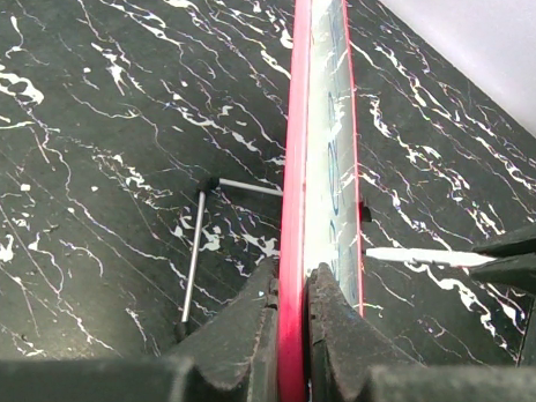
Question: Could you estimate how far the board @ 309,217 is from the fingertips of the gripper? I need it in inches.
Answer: 0.7 in

